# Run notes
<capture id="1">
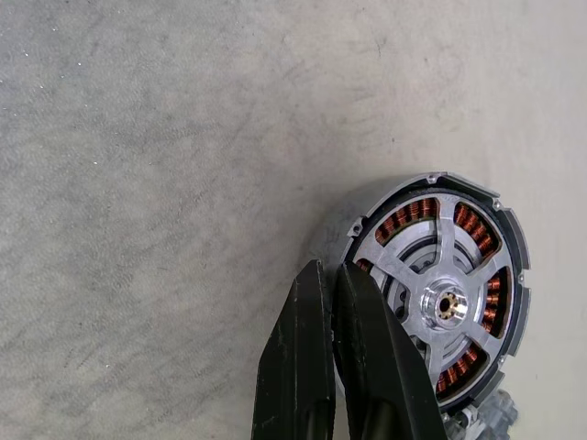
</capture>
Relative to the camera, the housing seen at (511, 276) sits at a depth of 12.1 cm.
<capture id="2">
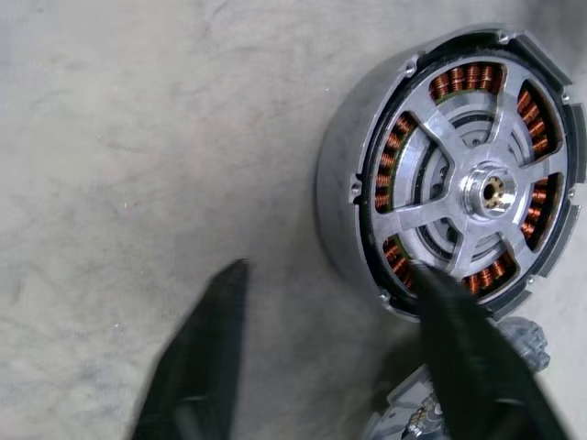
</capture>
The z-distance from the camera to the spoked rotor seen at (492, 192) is 11.4 cm.
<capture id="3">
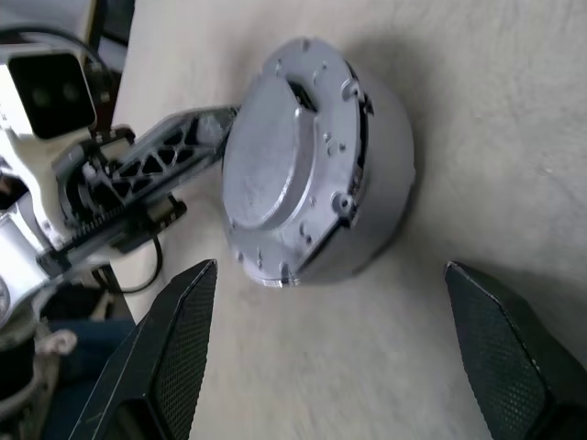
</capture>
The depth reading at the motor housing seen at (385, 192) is 10.3 cm.
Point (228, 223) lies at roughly 14.1 cm from the camera.
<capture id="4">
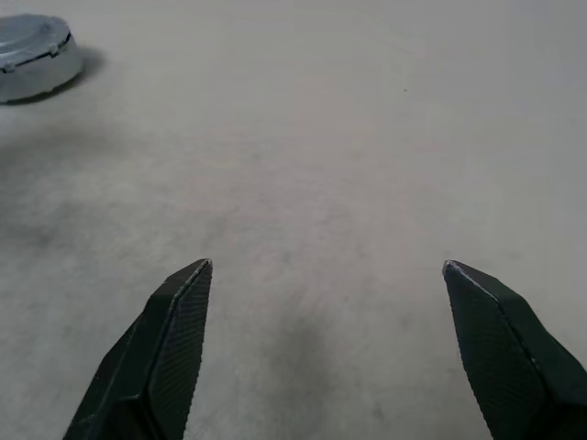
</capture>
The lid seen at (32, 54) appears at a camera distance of 24.2 cm.
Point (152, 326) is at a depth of 7.1 cm.
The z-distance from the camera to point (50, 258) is 16.3 cm.
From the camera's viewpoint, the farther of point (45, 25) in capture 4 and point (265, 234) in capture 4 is point (45, 25) in capture 4.
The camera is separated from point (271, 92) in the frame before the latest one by 12.1 cm.
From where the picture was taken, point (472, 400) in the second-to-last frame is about 9.3 cm away.
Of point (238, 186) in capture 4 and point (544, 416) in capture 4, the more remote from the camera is point (238, 186) in capture 4.
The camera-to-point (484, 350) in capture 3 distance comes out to 7.8 cm.
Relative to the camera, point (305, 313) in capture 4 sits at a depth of 14.4 cm.
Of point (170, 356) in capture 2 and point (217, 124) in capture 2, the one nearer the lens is point (170, 356) in capture 2.
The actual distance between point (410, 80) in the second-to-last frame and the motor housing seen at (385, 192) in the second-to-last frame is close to 4.5 cm.
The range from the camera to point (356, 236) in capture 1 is 10.2 cm.
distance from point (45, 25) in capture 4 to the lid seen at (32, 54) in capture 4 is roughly 3.9 cm
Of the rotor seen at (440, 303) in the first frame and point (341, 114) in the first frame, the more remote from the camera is point (341, 114) in the first frame.
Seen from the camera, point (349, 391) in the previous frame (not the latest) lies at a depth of 12.3 cm.
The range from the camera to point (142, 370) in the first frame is 10.7 cm.
